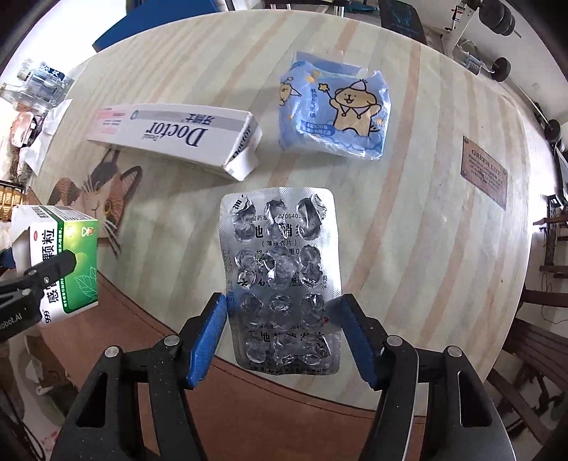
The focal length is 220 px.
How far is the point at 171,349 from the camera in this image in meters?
0.069

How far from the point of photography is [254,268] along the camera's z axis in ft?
0.401

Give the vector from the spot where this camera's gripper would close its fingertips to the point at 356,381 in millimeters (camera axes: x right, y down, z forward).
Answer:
(92, 140, 93)

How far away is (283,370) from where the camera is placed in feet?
0.378

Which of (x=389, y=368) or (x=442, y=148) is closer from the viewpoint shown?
(x=389, y=368)

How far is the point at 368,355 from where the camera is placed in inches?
2.87

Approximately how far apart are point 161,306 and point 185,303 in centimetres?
4.2

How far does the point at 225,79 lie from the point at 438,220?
1.255ft

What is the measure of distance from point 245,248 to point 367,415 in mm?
288

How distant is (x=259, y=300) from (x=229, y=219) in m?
0.051

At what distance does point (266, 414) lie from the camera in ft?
0.729

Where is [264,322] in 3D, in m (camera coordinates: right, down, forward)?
(-0.010, 0.047, 0.119)

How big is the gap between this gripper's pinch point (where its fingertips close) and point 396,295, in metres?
0.169

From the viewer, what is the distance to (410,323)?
222 mm

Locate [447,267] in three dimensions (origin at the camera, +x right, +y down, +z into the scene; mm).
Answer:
(218, 36, 226)

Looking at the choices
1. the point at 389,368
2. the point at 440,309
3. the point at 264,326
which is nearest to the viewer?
the point at 389,368

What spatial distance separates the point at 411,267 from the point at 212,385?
0.295 m

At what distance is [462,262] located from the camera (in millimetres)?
225

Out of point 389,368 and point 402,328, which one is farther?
point 402,328

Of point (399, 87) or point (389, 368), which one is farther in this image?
point (399, 87)

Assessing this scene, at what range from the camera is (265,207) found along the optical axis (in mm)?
126

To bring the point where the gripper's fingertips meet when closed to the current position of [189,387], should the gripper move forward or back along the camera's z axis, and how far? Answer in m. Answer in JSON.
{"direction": "back", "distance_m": 0.071}

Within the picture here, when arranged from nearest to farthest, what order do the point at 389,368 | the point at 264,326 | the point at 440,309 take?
1. the point at 389,368
2. the point at 264,326
3. the point at 440,309

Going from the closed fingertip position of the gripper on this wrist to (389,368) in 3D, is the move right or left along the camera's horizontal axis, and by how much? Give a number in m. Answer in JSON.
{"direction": "right", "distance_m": 0.038}

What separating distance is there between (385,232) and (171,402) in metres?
0.252

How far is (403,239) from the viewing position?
234mm

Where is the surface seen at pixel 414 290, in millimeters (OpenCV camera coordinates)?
(161, 61, 226)
